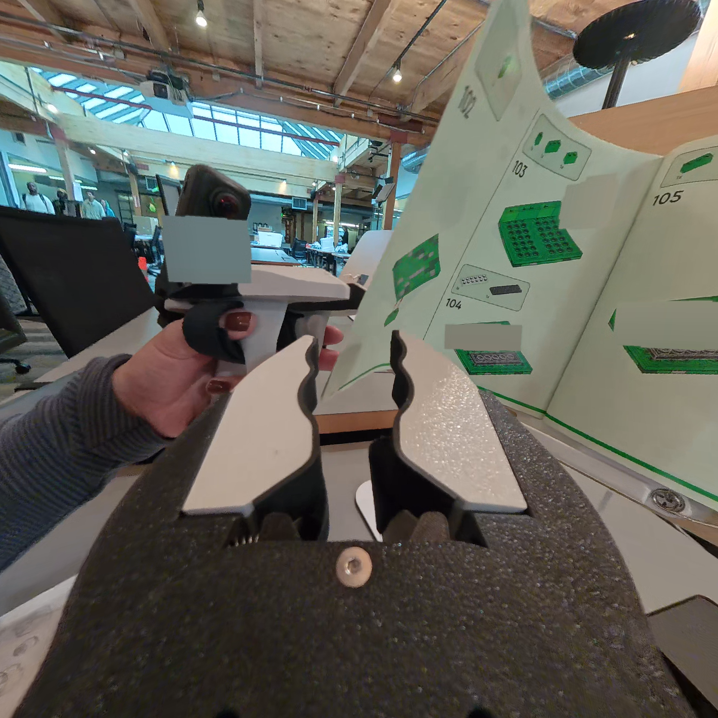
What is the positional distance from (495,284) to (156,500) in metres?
0.216

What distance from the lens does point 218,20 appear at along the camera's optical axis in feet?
12.267

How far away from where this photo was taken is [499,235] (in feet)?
0.625

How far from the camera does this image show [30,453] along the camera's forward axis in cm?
17.6

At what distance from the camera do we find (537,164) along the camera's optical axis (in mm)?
172

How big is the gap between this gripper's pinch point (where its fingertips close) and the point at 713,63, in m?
2.986

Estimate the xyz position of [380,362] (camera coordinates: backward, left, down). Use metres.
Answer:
(-0.163, -0.012, 0.002)

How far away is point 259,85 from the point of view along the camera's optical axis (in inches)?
186.77

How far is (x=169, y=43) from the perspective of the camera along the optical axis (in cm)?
430.9

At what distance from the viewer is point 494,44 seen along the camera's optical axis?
0.104 meters

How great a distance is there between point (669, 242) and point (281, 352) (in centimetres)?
21.8

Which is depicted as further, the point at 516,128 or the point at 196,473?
the point at 516,128

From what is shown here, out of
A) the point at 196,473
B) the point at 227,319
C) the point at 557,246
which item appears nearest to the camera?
the point at 196,473

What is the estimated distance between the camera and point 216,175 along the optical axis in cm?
21.1

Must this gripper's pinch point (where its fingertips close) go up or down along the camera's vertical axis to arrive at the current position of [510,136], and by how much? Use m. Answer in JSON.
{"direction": "up", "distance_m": 0.099}

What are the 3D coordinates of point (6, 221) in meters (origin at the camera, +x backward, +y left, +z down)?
(-0.509, 0.596, -0.233)

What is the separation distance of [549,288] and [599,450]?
106 millimetres

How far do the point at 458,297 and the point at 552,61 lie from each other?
18.551 feet

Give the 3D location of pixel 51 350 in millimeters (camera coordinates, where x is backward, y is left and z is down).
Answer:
(-2309, 2355, -65)

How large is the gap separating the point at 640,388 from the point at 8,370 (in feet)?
10.395

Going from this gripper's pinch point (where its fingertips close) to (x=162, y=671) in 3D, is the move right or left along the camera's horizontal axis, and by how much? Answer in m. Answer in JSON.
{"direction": "left", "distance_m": 0.024}

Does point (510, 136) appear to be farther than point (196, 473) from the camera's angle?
Yes

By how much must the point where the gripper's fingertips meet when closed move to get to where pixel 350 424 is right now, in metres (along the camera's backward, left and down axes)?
(-0.292, 0.010, 0.105)

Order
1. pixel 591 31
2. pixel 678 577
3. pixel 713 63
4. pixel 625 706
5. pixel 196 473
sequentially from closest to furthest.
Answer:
pixel 625 706 → pixel 196 473 → pixel 678 577 → pixel 591 31 → pixel 713 63

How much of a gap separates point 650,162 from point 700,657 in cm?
36.2

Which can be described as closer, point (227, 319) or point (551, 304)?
point (227, 319)

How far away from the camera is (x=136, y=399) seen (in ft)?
0.623
